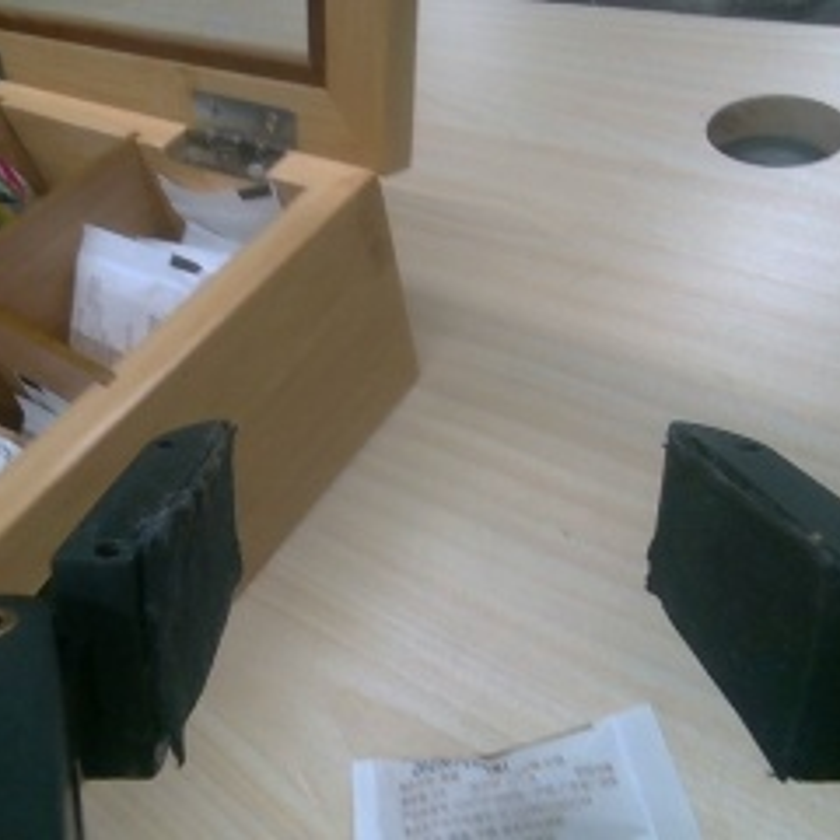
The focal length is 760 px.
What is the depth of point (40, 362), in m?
0.172
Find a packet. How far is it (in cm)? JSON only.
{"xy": [530, 796], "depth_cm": 15.5}
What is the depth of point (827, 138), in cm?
29.3
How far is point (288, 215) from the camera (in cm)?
17.7
